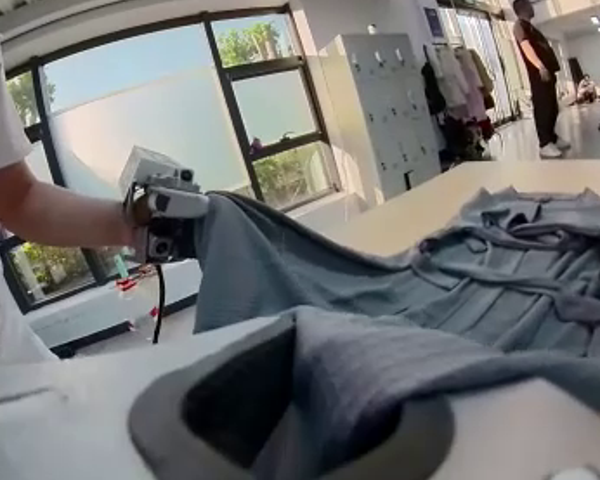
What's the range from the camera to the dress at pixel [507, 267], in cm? Around 35.3 cm.
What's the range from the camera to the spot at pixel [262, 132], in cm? Around 241.9 cm.
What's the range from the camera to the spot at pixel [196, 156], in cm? Around 224.6 cm.
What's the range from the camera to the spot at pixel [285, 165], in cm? Around 262.0 cm.
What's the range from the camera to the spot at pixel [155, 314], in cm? Around 176.9 cm.
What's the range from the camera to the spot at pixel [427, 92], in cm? Around 261.8 cm.
